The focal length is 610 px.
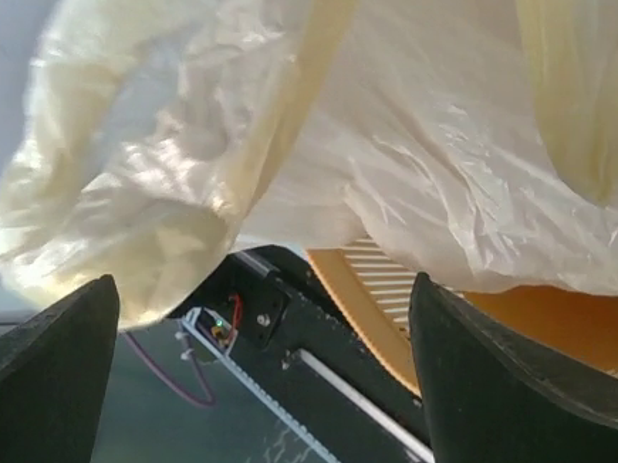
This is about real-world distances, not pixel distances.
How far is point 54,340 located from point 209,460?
0.673 metres

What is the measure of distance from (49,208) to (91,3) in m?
0.062

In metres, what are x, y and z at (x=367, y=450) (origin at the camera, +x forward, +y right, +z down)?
(0.593, 0.055, 0.210)

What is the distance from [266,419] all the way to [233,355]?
8.4 centimetres

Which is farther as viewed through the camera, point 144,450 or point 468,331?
point 144,450

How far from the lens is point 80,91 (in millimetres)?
179

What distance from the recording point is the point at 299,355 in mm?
654

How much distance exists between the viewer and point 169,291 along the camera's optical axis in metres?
0.180

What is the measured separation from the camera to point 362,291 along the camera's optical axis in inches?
11.50

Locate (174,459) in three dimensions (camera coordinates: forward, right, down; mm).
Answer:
(763, -170, 287)

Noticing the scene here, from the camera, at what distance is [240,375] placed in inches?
27.72

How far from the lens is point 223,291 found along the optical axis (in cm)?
72.6

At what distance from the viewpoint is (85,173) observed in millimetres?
184

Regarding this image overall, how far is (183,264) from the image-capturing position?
179 mm

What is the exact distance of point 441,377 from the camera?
0.124 m

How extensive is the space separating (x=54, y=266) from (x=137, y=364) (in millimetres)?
688

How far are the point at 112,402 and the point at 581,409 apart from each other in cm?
86.7

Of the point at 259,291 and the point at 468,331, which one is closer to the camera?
the point at 468,331

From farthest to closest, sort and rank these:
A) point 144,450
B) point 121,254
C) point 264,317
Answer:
point 144,450
point 264,317
point 121,254

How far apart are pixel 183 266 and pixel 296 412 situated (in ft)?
1.657

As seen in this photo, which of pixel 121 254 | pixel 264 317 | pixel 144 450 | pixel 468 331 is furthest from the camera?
pixel 144 450

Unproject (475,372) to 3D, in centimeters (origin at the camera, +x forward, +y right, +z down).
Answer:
(10.6, 2.8, 2.4)
